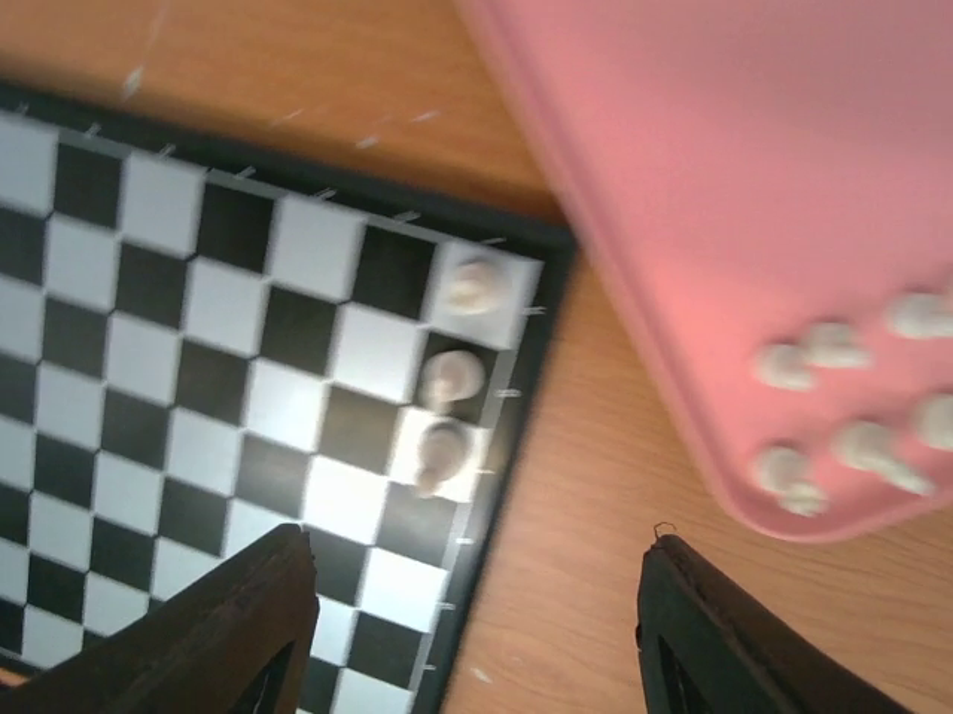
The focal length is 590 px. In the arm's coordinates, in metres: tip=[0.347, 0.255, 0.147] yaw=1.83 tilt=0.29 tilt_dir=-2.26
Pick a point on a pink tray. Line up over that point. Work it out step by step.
Pink tray: pixel (746, 156)
Where the gripper would land: (542, 380)
Offset right in the picture ≈ 0.066 m
Offset up in the picture ≈ 0.078 m
Picture right, in the arm's axes = (cos(yaw), sin(yaw)) = (cos(1.83), sin(1.83)) = (-0.256, 0.967)
Picture up, in the arm's axes = (-sin(yaw), cos(yaw)) = (-0.967, -0.256)
Move = offset right × picture right + offset up × picture up = 0.066 × (-0.256, 0.967) + 0.078 × (-0.967, -0.256) = (-0.092, 0.044) m
New position = tip + move = (0.347, 0.255) + (-0.092, 0.044) = (0.255, 0.299) m
Distance to move = √((-0.092)² + 0.044²) = 0.102 m
Lined up already (within 0.02 m)? 0.102 ≥ 0.02, so no
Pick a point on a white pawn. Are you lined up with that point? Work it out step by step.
White pawn: pixel (454, 375)
Where the gripper would land: (542, 380)
Offset right in the picture ≈ -0.031 m
Offset up in the picture ≈ 0.001 m
Picture right, in the arm's axes = (cos(yaw), sin(yaw)) = (cos(1.83), sin(1.83)) = (-0.256, 0.967)
Picture up, in the arm's axes = (-sin(yaw), cos(yaw)) = (-0.967, -0.256)
Move = offset right × picture right + offset up × picture up = -0.031 × (-0.256, 0.967) + 0.001 × (-0.967, -0.256) = (0.007, -0.030) m
New position = tip + move = (0.347, 0.255) + (0.007, -0.030) = (0.354, 0.225) m
Distance to move = √(0.007² + (-0.030)²) = 0.031 m
Lined up (within 0.02 m)? 0.031 ≥ 0.02, so no
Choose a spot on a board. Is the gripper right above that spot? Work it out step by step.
Board: pixel (227, 316)
Where the gripper would land: (542, 380)
Offset right in the picture ≈ -0.122 m
Offset up in the picture ≈ 0.020 m
Picture right, in the arm's axes = (cos(yaw), sin(yaw)) = (cos(1.83), sin(1.83)) = (-0.256, 0.967)
Picture up, in the arm's axes = (-sin(yaw), cos(yaw)) = (-0.967, -0.256)
Move = offset right × picture right + offset up × picture up = -0.122 × (-0.256, 0.967) + 0.020 × (-0.967, -0.256) = (0.012, -0.123) m
New position = tip + move = (0.347, 0.255) + (0.012, -0.123) = (0.359, 0.132) m
Distance to move = √(0.012² + (-0.123)²) = 0.124 m
Lined up (within 0.02 m)? 0.124 ≥ 0.02, so no
